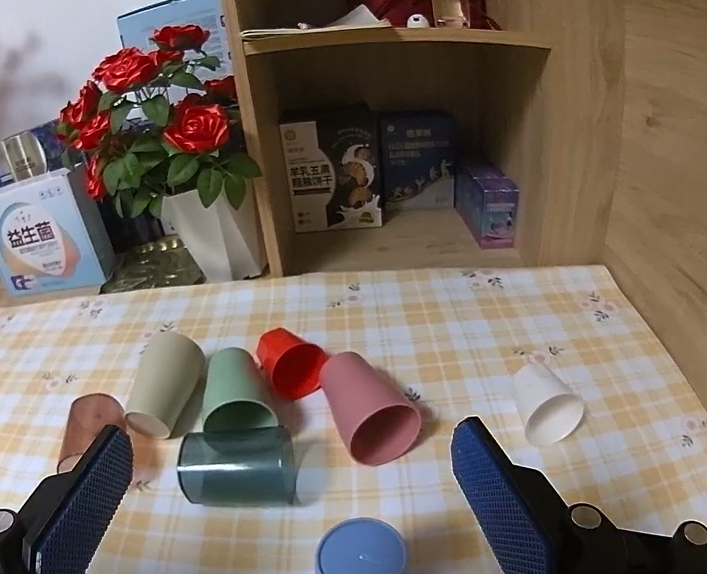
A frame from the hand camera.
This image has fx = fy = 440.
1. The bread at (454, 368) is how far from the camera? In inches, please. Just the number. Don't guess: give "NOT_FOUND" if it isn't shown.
NOT_FOUND
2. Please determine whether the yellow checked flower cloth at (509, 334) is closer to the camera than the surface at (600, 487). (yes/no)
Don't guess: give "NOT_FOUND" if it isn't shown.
No
